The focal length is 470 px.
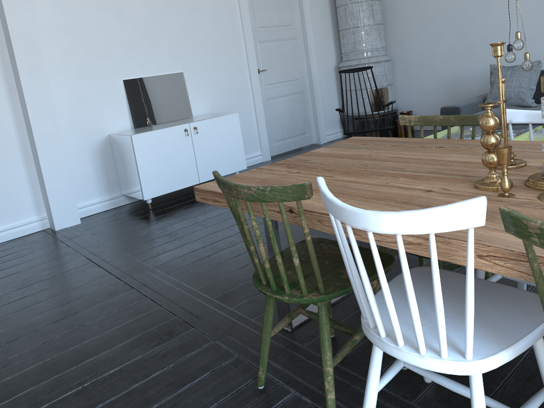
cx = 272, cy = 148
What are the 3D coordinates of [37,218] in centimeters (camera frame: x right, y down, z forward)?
(-213, 63, 425)

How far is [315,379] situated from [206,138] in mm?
3243

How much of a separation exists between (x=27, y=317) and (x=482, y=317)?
2377 mm

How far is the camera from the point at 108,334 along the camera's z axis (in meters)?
2.26

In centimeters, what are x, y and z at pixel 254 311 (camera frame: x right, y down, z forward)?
(-8, 80, 228)

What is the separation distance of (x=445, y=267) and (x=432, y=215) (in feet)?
3.52

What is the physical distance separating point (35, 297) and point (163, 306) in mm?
928

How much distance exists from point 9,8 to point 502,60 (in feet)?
16.8

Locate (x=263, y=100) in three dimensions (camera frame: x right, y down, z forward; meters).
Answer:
(-0.10, -0.61, 5.95)

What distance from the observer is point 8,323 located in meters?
2.54

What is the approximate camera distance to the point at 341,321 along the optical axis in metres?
2.09

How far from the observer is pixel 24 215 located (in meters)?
4.18

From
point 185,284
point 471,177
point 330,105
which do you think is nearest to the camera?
point 471,177

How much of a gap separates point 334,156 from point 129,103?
3.17 meters

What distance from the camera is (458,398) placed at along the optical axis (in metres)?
1.53

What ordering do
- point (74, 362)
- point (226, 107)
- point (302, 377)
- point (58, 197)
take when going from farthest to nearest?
1. point (226, 107)
2. point (58, 197)
3. point (74, 362)
4. point (302, 377)

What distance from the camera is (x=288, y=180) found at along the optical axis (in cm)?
180

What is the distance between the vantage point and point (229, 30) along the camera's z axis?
5.51 metres

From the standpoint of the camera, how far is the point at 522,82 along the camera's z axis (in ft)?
15.6

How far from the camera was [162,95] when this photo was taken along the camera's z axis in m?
4.97

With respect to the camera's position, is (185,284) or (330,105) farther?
(330,105)

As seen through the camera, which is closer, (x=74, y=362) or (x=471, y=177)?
(x=471, y=177)
